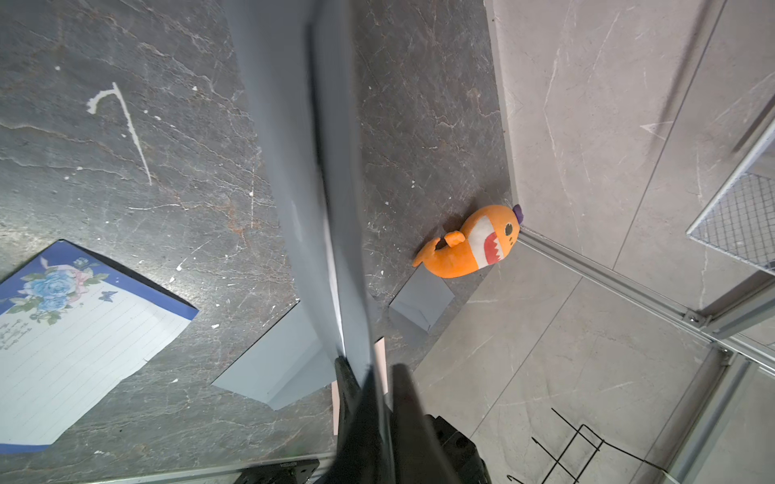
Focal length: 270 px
The estimate for the length of the small plush toy seen at x=480, y=244 is 8 in.
The estimated width of the small plush toy seen at x=480, y=244 is 3 in.
